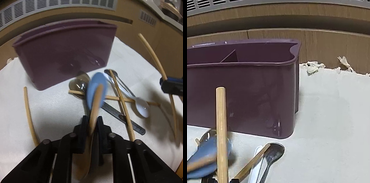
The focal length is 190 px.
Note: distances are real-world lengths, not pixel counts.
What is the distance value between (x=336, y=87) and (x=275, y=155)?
184mm

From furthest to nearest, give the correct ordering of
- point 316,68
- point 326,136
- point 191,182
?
point 316,68 → point 326,136 → point 191,182

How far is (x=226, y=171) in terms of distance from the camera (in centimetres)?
10.4

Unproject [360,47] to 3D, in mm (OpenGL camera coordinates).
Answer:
(164, 91, -349)

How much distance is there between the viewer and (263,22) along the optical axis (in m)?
0.38

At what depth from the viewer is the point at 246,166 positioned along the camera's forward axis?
0.670 feet

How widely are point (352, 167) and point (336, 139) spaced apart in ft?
0.15

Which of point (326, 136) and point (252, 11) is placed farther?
point (252, 11)

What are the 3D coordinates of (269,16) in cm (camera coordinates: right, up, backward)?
(-1.0, 14.9, -36.6)

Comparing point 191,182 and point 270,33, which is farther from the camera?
point 270,33

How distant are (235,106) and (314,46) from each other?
22.0 centimetres

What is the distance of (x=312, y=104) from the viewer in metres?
0.31

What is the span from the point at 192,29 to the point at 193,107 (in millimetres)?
251

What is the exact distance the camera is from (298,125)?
26.8 centimetres

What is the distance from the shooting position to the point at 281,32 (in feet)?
1.24

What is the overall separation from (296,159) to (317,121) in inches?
2.92

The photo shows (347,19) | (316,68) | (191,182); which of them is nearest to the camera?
(191,182)

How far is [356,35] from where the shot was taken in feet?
1.11

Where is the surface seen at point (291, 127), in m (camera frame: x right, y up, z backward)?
(0.017, -0.045, -0.244)

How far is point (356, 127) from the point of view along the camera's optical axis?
26.1 cm

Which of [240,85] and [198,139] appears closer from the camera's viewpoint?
[240,85]

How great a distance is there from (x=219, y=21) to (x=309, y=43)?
0.19m

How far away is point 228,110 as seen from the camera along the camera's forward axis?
0.785 feet
